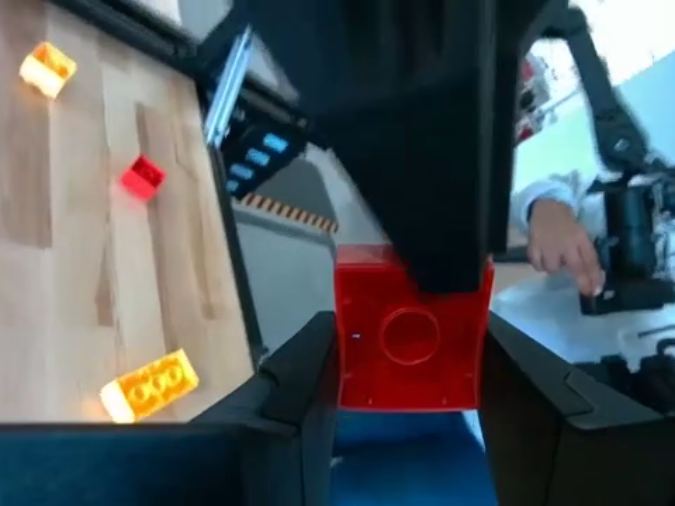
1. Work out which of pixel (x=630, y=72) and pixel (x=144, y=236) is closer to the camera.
Pixel (x=144, y=236)
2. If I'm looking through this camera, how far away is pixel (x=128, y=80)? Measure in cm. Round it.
54 cm
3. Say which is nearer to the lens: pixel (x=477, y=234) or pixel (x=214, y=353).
Pixel (x=477, y=234)
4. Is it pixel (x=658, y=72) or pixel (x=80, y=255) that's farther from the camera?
Pixel (x=658, y=72)
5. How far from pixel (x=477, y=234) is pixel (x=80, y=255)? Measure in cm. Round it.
39 cm
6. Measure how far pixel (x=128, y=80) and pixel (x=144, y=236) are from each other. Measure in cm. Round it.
22 cm
